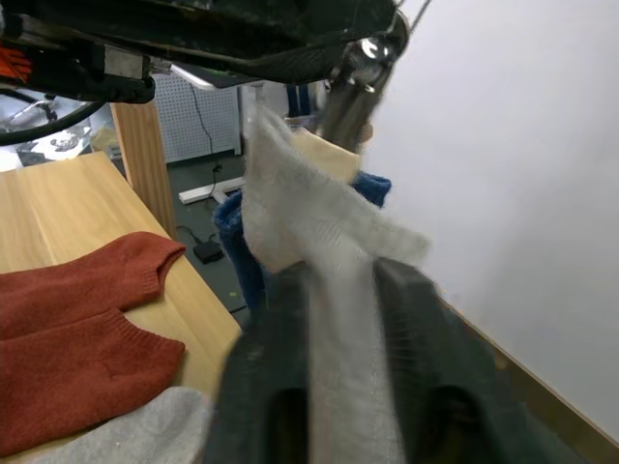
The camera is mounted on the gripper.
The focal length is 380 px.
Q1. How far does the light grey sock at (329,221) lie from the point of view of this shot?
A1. approximately 10.3 cm

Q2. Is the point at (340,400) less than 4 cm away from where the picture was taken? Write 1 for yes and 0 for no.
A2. 0

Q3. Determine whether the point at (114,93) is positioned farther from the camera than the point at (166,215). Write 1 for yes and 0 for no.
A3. 0

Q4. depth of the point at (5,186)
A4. approximately 48.1 cm

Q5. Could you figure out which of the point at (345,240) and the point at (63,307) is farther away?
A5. the point at (63,307)

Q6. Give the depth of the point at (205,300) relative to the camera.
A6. approximately 35.1 cm

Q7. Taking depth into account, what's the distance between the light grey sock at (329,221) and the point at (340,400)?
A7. approximately 4.5 cm

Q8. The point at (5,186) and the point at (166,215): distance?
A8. approximately 20.1 cm

